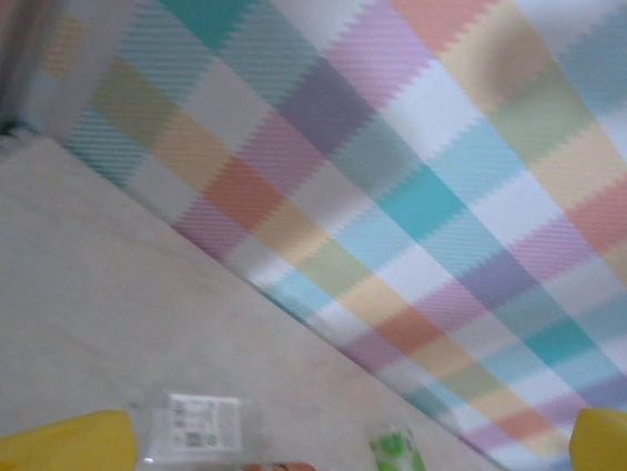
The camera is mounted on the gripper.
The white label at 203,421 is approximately 3 inches in width.
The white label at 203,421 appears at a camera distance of 19 inches.
